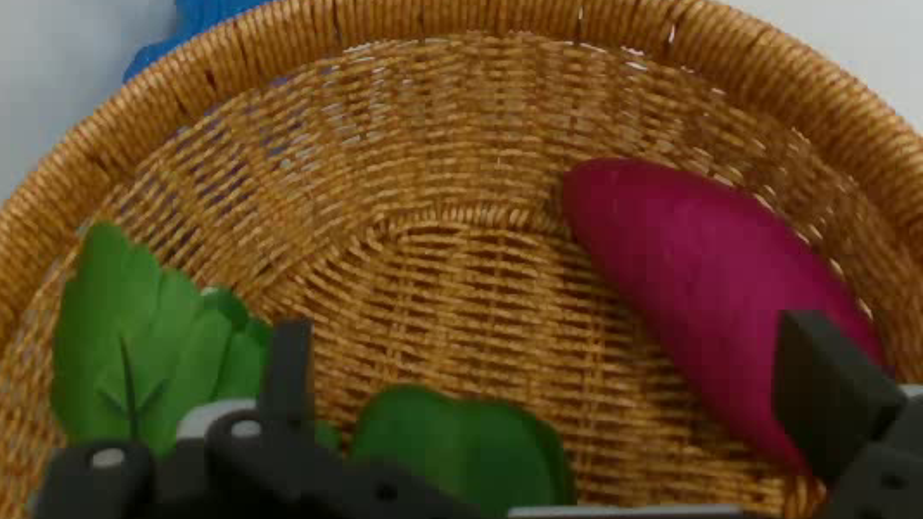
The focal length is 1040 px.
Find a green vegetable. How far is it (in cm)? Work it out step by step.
Position in the image: (465, 443)
Edge pixels: (368, 404), (574, 490)
Size in pixels = √((574 − 368)² + (490 − 404)²) = 223 px
Physical size ≈ 5.2 cm
Distance = focal length × physical size / size in pixels = 1040 × 5.2 / 223 = 24.3 cm
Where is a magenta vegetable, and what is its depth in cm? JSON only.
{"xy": [718, 282], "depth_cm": 26.2}
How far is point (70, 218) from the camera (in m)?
0.299
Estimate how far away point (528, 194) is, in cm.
33.8
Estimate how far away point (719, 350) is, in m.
0.260
